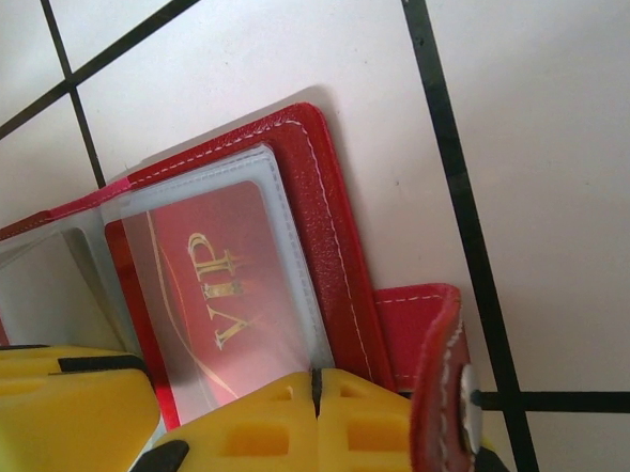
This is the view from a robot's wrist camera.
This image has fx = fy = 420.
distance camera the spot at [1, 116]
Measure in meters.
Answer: The depth is 0.145 meters.
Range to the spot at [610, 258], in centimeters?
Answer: Estimated at 6.8 centimeters.
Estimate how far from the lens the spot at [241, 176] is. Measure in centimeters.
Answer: It's 9.6 centimeters away.
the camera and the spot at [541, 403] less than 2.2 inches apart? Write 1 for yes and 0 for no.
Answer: 0
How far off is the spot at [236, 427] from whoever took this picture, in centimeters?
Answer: It's 6.9 centimeters away.
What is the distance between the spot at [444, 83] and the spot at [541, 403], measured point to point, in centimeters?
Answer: Roughly 6.1 centimeters.
